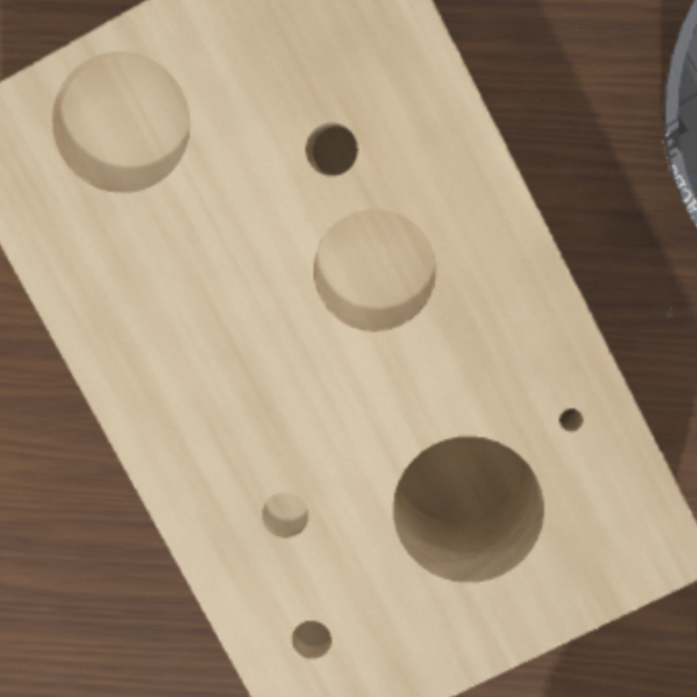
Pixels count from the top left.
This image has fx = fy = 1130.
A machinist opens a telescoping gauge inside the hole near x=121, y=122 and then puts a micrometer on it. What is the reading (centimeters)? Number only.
3.7

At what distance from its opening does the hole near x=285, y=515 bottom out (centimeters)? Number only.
0.4

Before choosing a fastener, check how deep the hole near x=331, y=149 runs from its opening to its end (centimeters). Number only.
2.6

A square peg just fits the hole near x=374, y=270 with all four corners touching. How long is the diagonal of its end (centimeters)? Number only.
3.3

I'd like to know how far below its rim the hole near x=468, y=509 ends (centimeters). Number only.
5.4

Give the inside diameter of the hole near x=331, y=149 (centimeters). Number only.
1.4

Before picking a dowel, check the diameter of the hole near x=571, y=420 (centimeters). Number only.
0.7

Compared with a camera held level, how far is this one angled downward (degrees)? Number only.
81

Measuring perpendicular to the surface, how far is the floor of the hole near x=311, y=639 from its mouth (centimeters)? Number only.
0.9

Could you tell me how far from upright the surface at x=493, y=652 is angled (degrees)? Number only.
90

